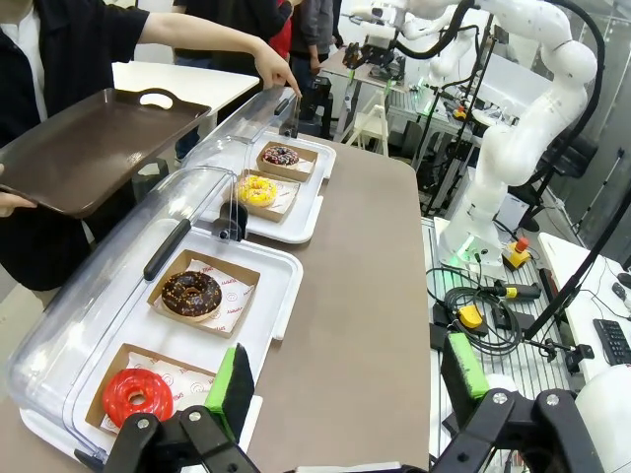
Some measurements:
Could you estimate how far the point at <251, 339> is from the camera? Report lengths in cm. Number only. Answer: 51.0
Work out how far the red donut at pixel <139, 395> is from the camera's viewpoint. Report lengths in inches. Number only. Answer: 15.1
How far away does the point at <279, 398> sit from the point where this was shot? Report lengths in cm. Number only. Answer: 45.5
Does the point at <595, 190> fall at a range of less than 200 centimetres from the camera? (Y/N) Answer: N
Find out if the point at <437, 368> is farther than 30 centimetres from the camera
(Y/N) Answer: Y
